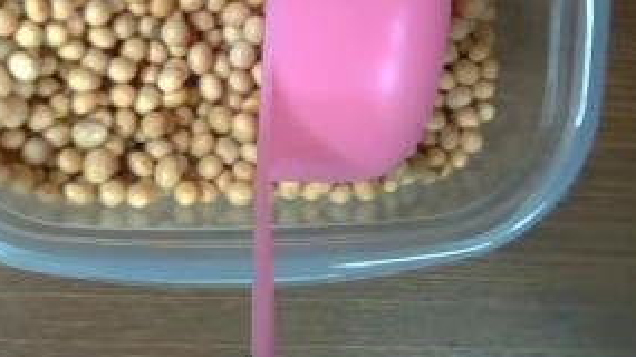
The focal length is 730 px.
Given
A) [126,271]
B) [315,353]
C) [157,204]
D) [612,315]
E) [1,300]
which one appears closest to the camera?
[126,271]

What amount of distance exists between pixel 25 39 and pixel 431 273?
0.152 meters

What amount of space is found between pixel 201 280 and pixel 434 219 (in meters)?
0.058

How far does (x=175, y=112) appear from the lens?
0.618 feet

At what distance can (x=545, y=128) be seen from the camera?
178 mm

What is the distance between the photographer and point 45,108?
0.550 feet

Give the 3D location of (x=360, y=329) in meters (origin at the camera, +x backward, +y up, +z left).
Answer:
(-0.246, -0.051, -0.014)

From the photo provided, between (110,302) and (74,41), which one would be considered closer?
(74,41)

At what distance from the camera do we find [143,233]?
0.529 feet

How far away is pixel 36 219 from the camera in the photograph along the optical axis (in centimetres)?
15.4

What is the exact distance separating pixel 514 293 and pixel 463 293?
0.063 ft

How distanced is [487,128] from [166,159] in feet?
0.280

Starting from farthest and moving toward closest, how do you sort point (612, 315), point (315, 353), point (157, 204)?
point (612, 315), point (315, 353), point (157, 204)

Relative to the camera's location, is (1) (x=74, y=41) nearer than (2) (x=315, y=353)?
Yes

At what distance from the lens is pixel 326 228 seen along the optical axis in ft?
0.568

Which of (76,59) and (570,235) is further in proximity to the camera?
(570,235)

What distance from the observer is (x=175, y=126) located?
0.613ft

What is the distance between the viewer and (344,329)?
245 millimetres

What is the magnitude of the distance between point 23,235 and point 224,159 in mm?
58

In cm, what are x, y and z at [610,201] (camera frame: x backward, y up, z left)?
(-26.1, -0.8, -10.2)

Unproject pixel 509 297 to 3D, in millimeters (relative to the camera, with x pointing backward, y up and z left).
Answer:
(-257, -41, -66)

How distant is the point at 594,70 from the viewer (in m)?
0.171
